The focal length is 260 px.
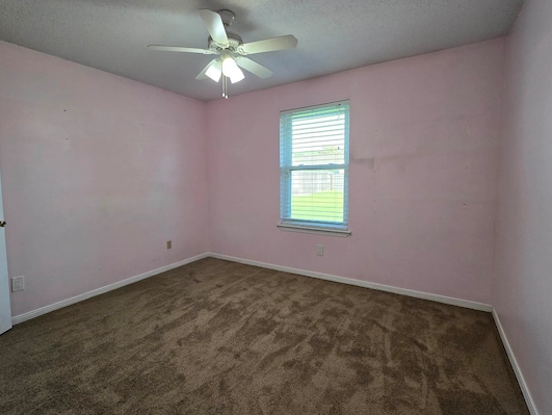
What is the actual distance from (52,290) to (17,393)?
1218 millimetres

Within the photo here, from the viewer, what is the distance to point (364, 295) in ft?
9.44

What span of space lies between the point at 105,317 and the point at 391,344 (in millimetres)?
2448

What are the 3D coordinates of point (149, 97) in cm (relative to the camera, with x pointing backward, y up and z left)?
(-326, 141, 163)

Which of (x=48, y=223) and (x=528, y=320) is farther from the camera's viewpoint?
(x=48, y=223)

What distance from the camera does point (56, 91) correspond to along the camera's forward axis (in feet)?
7.94

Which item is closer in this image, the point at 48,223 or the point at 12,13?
the point at 12,13

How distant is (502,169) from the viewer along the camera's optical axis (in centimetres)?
230

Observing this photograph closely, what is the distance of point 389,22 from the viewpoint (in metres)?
2.05

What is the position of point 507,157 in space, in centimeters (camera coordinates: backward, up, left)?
(-216, 39, -180)

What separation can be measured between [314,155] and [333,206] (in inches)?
26.6

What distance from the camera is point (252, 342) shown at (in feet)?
6.69

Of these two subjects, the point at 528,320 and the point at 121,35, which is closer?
the point at 528,320

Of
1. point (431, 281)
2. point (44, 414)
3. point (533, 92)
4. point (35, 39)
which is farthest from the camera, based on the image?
point (431, 281)

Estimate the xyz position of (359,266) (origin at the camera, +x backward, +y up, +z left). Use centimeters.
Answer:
(-312, -68, -95)

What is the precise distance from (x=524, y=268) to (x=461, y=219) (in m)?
0.97

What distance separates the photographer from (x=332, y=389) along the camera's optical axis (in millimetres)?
1608

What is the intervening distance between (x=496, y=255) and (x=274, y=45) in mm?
2532

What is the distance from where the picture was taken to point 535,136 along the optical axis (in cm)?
158

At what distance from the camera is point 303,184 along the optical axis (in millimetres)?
3451

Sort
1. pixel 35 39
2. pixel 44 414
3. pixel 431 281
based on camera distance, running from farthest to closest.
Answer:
1. pixel 431 281
2. pixel 35 39
3. pixel 44 414

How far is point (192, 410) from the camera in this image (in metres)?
1.43

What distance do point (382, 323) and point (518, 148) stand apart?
1.66m
